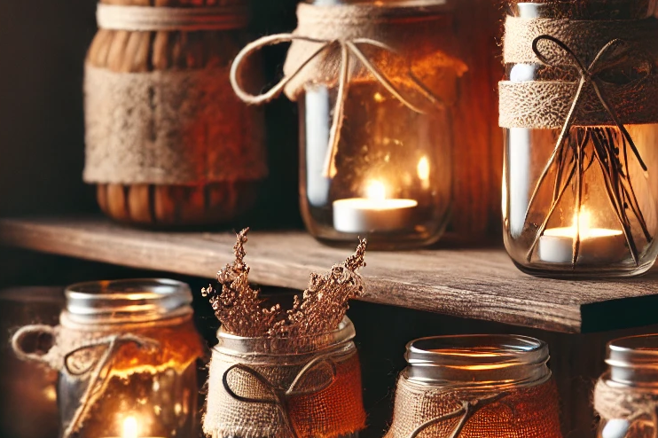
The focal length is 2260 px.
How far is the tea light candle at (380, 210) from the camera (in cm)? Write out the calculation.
Endpoints: (332, 208), (417, 204)
Real span ≈ 4.0 cm
Span in the image = √((417 − 332)² + (208 − 204)²) = 85 px
Depth = focal length × real span ÷ span in the image = 2260 × 4.0 ÷ 85 = 106.4 cm
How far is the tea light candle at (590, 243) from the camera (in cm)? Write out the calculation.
Endpoints: (538, 245), (626, 246)
Real span ≈ 3.7 cm
Span in the image = √((626 − 538)² + (246 − 245)²) = 88 px
Depth = focal length × real span ÷ span in the image = 2260 × 3.7 ÷ 88 = 95.0 cm
